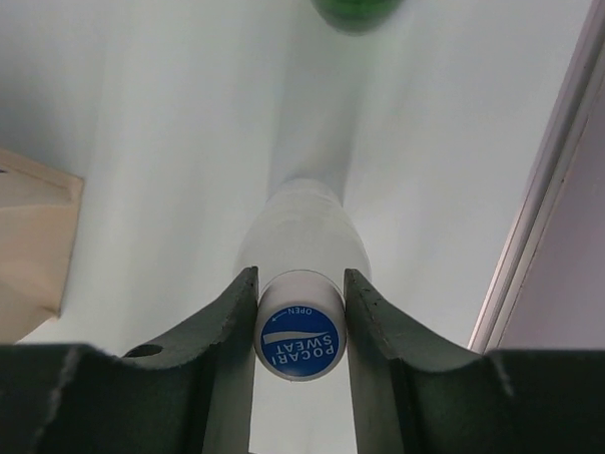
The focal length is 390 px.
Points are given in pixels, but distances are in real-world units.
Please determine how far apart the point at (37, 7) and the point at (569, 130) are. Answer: About 17.1 in.
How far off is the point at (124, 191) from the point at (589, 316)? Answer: About 15.3 in.
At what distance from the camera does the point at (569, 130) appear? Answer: About 12.2 in.
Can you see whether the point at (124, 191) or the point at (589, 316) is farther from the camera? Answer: The point at (124, 191).
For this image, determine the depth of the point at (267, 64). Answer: About 12.1 in.
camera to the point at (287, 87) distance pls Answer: About 12.2 in.
